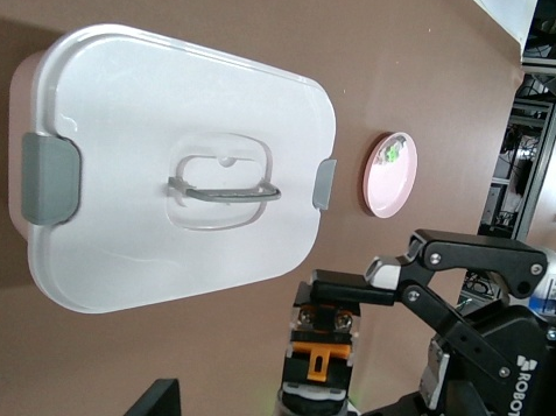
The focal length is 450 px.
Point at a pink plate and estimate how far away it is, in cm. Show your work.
Location: (393, 160)
Endpoints: (383, 216), (397, 132)
Apparent size = √((397 - 383)² + (216 - 132)²) = 85 px
Physical size ≈ 18.0 cm
Distance from the camera = focal length × physical size / apparent size = 450 × 18.0 / 85 = 95.3 cm
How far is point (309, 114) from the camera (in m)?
0.511
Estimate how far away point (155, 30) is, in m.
0.502
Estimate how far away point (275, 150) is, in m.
0.488
